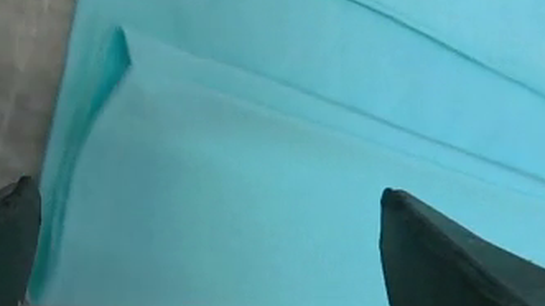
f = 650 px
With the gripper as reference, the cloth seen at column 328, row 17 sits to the right.
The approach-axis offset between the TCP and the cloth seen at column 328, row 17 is 15.1 cm.
